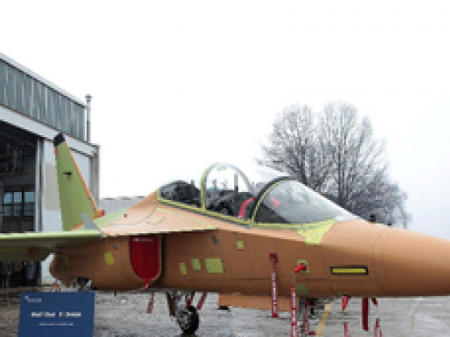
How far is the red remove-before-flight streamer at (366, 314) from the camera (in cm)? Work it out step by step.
Edge pixels: (365, 297), (365, 331)
Real size ≈ 41.0 cm
Size in the image = 331 - 297 = 34 px
Focal length ≈ 450 px
Depth = focal length * real size / size in the image = 450 * 41.0 / 34 = 542.6 cm
